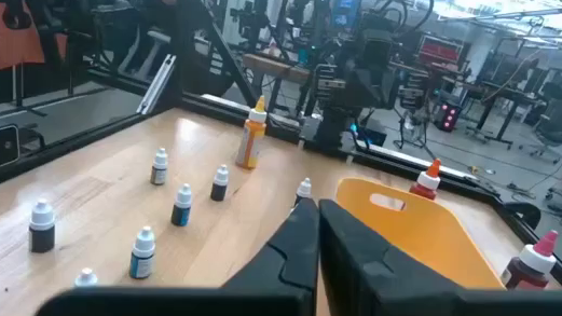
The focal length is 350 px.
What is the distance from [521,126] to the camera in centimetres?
396.1

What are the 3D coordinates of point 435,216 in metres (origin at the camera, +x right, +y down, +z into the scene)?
(0.193, 0.073, 0.442)

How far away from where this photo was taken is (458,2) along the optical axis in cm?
373.8

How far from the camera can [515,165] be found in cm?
397.7

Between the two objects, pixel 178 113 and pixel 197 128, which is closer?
pixel 197 128

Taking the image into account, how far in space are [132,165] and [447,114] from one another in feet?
13.732

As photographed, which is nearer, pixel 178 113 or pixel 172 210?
pixel 172 210

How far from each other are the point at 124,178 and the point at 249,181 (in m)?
0.177

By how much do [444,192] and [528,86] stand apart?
402.7cm

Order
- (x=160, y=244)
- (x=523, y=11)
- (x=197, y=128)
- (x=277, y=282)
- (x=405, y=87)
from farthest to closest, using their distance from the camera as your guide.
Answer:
(x=523, y=11) > (x=197, y=128) > (x=405, y=87) > (x=160, y=244) > (x=277, y=282)

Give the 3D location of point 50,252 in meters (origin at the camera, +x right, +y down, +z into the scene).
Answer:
(-0.204, 0.084, 0.304)

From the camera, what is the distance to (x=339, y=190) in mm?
427

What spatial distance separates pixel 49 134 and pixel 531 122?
15.258ft

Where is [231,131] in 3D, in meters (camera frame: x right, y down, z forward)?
(-0.104, -0.056, 0.734)

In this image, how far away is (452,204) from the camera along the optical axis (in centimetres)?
68.8

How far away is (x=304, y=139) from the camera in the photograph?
2.461 ft

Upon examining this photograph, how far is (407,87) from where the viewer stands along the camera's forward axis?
0.586 m

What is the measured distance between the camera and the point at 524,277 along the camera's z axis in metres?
0.349

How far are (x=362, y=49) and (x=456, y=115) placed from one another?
3.969 m

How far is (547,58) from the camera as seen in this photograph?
377.5 cm

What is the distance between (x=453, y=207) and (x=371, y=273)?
0.688 m

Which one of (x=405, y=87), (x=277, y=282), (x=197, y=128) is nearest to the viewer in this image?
(x=277, y=282)

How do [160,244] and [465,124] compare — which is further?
[465,124]
